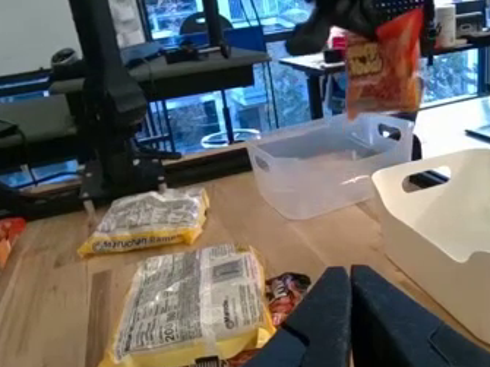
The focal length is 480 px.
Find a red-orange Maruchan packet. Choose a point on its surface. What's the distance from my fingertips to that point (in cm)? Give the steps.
Where the fingertips would meet: pixel (354, 283), depth ≈ 10.9 cm
Red-orange Maruchan packet: pixel (383, 84), depth ≈ 60.3 cm
Forward = object depth - fingertip depth = 60.3 - 10.9 = 49.4 cm
Right of the fingertips ≈ 8.5 cm
Down from the fingertips ≈ -16.8 cm
Straight-line distance = √(forward² + right² + down²) = √(49.4² + 8.5² + (-16.8)²) = 52.9 cm
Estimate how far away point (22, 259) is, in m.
0.56
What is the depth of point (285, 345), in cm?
6.8
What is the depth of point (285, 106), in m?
3.50
